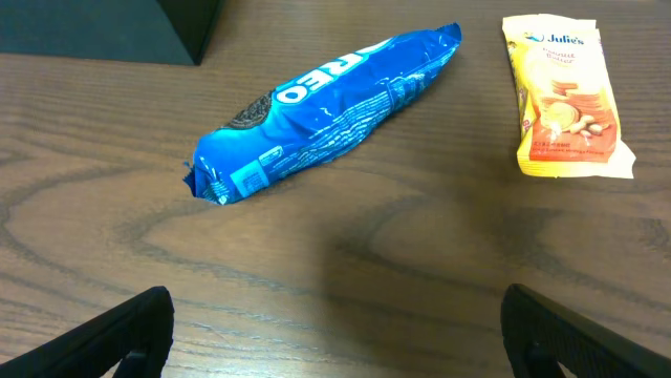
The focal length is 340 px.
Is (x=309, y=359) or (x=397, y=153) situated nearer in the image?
(x=309, y=359)

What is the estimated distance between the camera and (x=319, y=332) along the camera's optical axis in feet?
0.60

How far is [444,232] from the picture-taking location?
0.20 metres

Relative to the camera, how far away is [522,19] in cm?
24.3

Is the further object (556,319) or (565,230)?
(565,230)

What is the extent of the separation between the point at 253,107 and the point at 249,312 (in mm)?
116

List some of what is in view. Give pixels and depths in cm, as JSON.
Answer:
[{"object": "Oreo pack", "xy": [326, 105], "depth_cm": 19.4}]

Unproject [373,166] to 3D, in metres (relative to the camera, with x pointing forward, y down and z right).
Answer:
(0.218, -0.013, 0.026)

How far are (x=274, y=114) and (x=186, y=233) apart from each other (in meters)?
0.09

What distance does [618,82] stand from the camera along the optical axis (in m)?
0.23

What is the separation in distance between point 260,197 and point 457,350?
14.0 cm

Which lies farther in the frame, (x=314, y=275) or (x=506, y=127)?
(x=506, y=127)

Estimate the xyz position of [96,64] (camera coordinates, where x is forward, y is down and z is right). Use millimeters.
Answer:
(264, -96, -184)

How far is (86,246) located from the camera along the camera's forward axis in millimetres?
209

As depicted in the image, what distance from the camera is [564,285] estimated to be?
0.18 meters

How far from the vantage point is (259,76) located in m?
0.25

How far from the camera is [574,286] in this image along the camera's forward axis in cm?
18.4

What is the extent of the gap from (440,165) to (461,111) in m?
0.04
